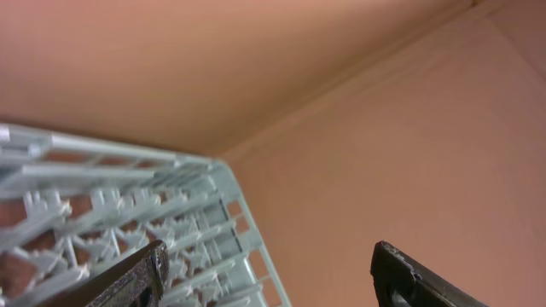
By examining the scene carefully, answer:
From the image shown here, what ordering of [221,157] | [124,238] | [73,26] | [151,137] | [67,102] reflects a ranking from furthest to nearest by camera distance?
[221,157], [151,137], [124,238], [67,102], [73,26]

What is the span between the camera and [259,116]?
55.8cm

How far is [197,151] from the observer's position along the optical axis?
0.570 metres

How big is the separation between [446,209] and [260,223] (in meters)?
0.359

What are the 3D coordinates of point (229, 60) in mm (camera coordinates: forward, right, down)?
(338, -49, -112)

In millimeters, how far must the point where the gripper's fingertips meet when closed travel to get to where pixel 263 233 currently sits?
520

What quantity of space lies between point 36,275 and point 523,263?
665 mm

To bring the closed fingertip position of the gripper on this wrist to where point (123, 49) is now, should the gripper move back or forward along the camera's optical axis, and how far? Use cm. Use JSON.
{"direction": "forward", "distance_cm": 15.2}

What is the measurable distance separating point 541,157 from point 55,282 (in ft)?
2.259

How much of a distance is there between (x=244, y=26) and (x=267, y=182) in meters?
0.374

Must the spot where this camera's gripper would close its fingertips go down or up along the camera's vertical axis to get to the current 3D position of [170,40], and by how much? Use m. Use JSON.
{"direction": "up", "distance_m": 0.142}

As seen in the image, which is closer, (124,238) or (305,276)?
(124,238)

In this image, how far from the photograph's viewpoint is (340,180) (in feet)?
1.842

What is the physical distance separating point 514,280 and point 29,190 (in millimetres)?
687

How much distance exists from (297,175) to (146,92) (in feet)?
1.171

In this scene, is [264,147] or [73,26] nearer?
[73,26]

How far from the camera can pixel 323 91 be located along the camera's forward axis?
22.64 inches

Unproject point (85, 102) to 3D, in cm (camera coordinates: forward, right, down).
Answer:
(28.8, -19.4, -5.2)

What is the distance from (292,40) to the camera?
357 mm

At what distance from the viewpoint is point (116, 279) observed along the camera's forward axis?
65mm

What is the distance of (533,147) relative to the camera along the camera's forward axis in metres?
0.470

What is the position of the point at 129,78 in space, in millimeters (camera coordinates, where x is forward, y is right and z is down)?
(285, -146, -77)

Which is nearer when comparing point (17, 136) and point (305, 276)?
point (17, 136)

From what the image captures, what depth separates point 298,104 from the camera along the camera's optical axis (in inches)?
22.98

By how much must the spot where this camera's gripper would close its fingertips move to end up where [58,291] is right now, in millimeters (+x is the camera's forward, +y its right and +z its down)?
(133, -176, 80)

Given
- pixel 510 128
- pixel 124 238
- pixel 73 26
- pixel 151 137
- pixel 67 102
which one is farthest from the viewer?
pixel 510 128

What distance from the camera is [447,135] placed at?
51.2cm
